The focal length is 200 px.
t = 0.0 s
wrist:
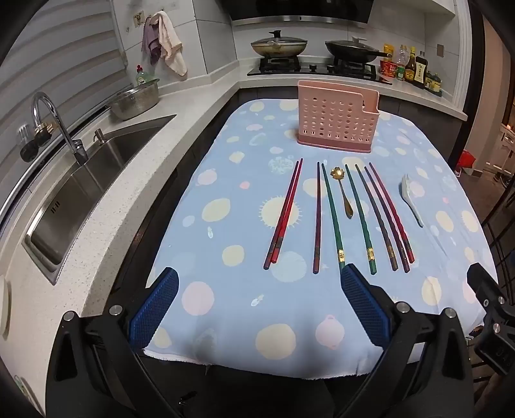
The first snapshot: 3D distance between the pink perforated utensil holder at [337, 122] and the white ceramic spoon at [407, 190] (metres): 0.205
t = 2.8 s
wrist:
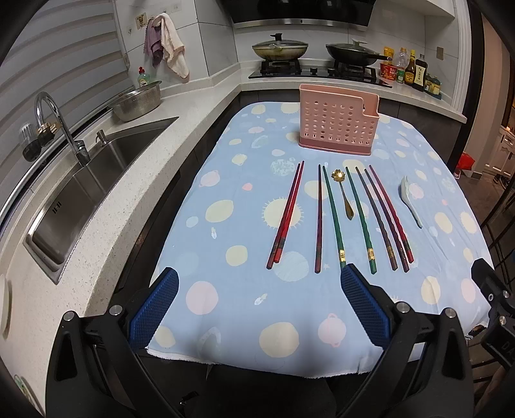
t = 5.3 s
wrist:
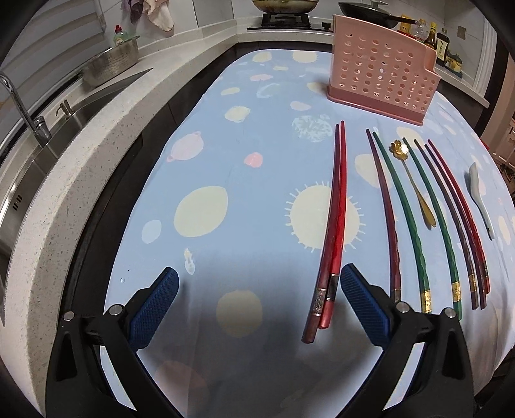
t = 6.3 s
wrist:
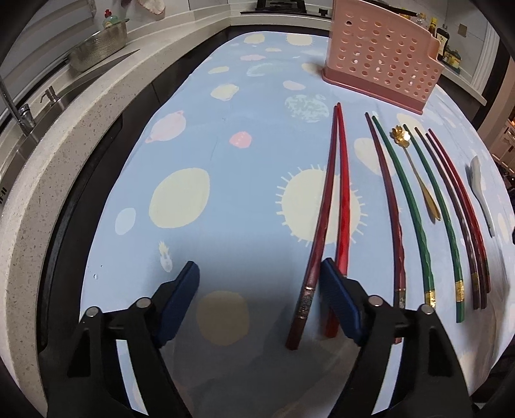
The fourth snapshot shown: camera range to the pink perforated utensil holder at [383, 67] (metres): 0.181
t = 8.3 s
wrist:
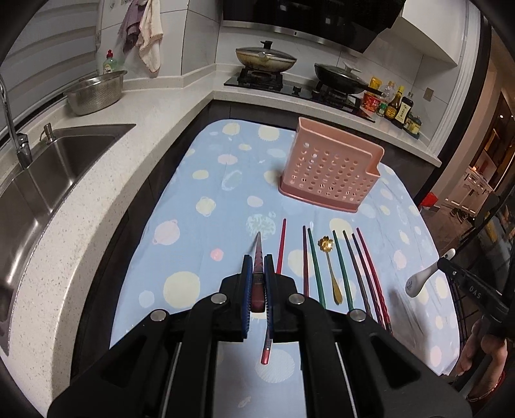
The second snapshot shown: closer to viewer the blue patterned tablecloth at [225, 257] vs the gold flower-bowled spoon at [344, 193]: blue patterned tablecloth
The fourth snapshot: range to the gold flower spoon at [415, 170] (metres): 0.157
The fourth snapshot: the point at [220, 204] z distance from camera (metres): 0.140
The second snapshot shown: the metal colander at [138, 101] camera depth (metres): 0.629
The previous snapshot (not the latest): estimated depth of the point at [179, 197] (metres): 0.143
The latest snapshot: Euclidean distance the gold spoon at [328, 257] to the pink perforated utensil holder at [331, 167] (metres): 0.156
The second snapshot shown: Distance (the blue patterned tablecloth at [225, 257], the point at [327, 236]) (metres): 0.158
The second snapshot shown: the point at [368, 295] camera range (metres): 0.076
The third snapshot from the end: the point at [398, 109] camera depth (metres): 0.230
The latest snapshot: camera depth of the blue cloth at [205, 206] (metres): 0.331
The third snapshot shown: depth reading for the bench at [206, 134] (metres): 0.224
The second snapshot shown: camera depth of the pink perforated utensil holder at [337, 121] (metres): 0.378
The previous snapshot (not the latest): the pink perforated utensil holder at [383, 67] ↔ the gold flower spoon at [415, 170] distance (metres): 0.159
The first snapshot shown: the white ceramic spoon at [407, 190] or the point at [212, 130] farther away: point at [212, 130]
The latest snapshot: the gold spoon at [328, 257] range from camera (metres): 0.311
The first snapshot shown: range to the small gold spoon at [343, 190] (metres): 0.339
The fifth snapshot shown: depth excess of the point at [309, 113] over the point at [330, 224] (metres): 0.369
